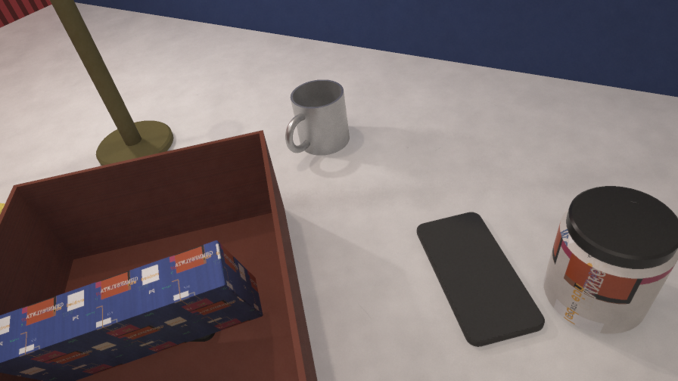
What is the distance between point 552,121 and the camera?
655mm

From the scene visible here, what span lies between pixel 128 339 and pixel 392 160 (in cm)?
37.9

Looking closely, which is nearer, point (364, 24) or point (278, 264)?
point (278, 264)

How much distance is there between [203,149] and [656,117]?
1.919ft

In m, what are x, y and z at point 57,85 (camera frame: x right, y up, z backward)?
(-0.543, 0.202, -0.915)

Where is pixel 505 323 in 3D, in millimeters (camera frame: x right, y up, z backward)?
(151, -121, -431)

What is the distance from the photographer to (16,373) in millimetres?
389

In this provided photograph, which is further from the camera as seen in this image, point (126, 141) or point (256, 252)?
point (126, 141)

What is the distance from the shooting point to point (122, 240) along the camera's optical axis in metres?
0.559

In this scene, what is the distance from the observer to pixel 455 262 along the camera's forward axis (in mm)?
488

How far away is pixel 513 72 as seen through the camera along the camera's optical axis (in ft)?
2.491

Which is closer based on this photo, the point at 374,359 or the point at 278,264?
the point at 374,359

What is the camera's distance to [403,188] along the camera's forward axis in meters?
0.590

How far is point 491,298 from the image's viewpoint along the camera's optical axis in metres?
0.452

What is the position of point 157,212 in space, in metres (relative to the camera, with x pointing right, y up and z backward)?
(-0.208, -0.026, -0.544)

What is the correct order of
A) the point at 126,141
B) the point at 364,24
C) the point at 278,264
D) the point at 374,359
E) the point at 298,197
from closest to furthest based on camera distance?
the point at 374,359, the point at 278,264, the point at 298,197, the point at 126,141, the point at 364,24

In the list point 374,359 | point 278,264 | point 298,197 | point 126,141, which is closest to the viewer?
point 374,359

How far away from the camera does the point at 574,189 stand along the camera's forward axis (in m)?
0.555

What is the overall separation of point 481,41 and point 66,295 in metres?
0.666

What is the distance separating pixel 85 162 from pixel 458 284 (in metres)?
0.570

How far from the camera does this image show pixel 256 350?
1.466 feet

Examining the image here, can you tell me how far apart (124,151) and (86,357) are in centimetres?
36.9

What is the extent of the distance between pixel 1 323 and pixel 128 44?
79.0 centimetres
